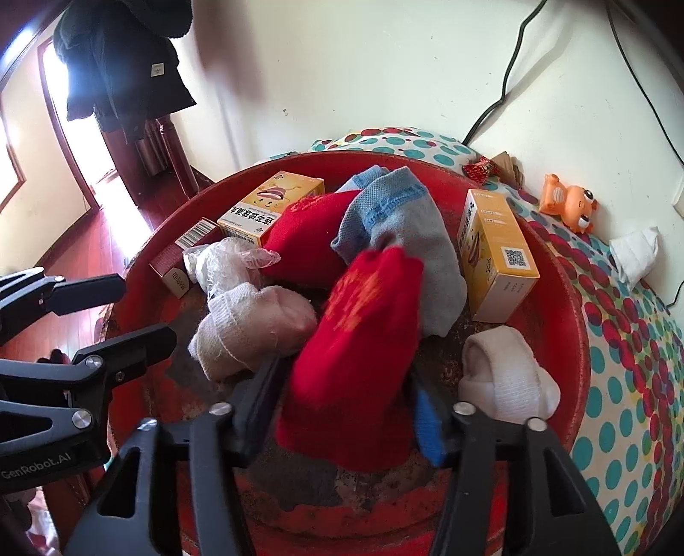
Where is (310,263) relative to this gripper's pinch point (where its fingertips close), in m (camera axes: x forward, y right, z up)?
(0.016, -0.018, 0.051)

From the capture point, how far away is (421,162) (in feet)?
0.732

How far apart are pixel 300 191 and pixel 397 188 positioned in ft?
0.350

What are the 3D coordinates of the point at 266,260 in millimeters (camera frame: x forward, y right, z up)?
(138, -41, 16)

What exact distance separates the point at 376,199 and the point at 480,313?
0.099 metres

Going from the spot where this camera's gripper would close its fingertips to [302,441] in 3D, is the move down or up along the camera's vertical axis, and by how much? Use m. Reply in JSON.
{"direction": "down", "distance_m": 0.023}

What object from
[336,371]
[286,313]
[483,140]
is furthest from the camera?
[483,140]

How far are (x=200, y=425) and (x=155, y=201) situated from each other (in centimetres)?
207.3

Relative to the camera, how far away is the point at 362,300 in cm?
9.4

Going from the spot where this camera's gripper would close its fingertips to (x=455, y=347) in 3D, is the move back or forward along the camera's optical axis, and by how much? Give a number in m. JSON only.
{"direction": "forward", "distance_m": 0.022}

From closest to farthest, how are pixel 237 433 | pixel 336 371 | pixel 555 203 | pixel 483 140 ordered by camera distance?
pixel 237 433
pixel 336 371
pixel 555 203
pixel 483 140

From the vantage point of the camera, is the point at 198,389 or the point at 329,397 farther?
the point at 198,389

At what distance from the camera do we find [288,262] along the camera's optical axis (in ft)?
0.472

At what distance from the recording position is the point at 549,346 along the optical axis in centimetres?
13.3

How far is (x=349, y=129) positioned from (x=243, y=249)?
0.412 meters

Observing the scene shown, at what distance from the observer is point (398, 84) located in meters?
0.301

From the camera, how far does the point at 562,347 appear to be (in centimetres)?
11.9

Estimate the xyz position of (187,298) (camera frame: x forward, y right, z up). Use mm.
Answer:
(182, -120, -6)

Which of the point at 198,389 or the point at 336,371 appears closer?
the point at 336,371

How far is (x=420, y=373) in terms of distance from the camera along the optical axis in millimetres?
96

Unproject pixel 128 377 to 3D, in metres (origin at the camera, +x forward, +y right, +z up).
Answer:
(0.077, -0.086, -0.035)

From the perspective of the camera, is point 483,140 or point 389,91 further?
point 389,91

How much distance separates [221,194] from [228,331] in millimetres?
159

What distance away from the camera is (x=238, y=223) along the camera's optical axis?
0.608 ft

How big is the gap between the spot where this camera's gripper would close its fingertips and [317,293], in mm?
52

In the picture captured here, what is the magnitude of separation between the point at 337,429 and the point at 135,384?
0.474ft

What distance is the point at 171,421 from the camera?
0.410 ft
